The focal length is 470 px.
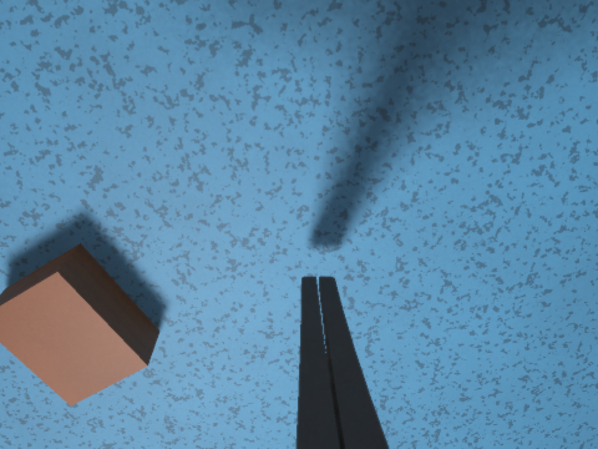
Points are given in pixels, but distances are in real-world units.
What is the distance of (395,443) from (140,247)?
0.406 ft

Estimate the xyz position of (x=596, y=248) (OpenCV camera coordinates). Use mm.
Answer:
(94, 8, 150)

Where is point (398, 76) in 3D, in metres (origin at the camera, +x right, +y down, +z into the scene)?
(0.026, -0.039, 0.124)

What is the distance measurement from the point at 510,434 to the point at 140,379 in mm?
143

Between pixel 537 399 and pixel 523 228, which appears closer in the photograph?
pixel 523 228

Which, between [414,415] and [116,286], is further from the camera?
[414,415]

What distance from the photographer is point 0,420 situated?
17.0 centimetres

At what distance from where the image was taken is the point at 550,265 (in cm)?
15.2

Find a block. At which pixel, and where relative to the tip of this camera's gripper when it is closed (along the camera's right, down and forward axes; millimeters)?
(72, 326), offset (-70, 12, -4)

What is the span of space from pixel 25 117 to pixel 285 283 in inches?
3.44

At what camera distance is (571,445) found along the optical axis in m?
0.189

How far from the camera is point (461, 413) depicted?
0.179 meters

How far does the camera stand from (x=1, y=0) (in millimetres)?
112

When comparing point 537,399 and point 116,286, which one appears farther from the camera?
point 537,399

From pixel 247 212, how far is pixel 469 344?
91 mm

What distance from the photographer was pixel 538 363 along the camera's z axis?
17.0 centimetres

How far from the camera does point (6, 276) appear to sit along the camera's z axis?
145mm

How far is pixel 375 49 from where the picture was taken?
121 millimetres
